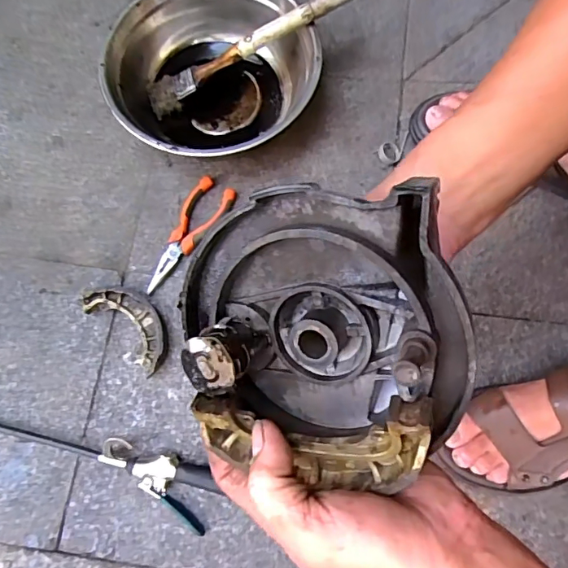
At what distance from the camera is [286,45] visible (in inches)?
23.23

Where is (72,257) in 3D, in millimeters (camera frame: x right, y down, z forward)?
(-249, -31, 580)

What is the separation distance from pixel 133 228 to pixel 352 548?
471mm

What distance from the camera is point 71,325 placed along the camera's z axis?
55.8cm

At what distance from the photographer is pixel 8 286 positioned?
569mm

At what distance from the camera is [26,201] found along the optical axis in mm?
597

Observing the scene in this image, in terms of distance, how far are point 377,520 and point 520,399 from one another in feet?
1.014

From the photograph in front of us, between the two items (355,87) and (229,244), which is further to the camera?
(355,87)

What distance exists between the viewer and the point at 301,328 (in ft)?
0.808

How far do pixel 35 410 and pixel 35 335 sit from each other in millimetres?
83

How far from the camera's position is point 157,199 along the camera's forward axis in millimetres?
597

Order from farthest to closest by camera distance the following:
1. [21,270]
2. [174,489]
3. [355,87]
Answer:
1. [355,87]
2. [21,270]
3. [174,489]

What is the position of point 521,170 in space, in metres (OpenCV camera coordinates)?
(0.136, -0.065, 0.282)

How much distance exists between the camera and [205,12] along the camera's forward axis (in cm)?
61.3

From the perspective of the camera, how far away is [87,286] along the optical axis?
568 millimetres

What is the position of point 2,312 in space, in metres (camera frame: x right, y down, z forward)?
(-0.321, 0.032, 0.560)

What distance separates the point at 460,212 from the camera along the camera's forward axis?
0.280 meters

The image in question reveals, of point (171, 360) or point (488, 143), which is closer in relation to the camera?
point (488, 143)

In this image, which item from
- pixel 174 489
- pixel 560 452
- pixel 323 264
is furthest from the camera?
pixel 174 489

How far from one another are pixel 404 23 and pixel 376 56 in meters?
0.068

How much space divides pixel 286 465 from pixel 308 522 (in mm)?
27

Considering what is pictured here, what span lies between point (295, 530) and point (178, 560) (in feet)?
1.129

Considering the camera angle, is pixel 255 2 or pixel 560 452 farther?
pixel 255 2
